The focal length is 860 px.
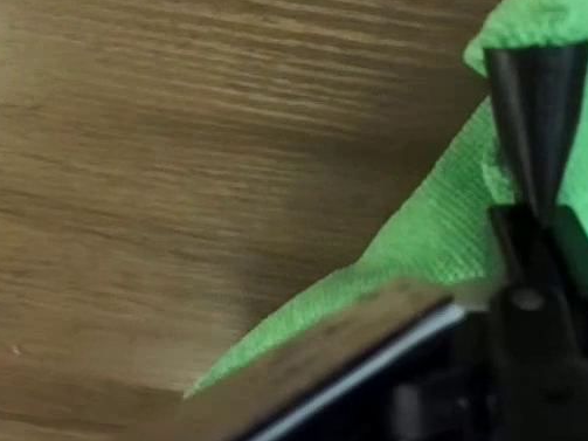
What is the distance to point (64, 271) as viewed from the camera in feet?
0.980

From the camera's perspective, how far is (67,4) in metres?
0.262

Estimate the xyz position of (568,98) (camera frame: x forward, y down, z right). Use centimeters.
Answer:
(15.0, -2.2, 5.0)

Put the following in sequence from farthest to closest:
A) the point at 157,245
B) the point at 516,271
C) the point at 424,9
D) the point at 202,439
the point at 157,245 > the point at 424,9 > the point at 516,271 > the point at 202,439

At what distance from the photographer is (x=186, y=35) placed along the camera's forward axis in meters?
0.257

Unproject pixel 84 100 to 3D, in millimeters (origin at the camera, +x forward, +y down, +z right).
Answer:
(272, -37, -64)

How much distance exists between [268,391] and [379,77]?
158 mm

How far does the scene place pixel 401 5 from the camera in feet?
0.783

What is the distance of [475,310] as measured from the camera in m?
0.131

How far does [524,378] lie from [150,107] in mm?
191

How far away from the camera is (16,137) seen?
0.929 feet

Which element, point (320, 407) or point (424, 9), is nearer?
point (320, 407)

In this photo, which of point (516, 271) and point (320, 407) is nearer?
point (320, 407)

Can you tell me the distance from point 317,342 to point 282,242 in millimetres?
160

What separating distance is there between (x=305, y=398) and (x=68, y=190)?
7.84 inches

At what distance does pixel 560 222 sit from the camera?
0.499 ft

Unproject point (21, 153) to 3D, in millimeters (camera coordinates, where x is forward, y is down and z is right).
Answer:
(285, -22, -86)

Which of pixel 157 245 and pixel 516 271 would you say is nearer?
pixel 516 271

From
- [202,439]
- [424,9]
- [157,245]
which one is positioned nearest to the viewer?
[202,439]

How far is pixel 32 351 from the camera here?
31.5 centimetres

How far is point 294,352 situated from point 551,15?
0.089m

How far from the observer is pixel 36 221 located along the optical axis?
294 mm

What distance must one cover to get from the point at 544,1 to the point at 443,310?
7.6 cm
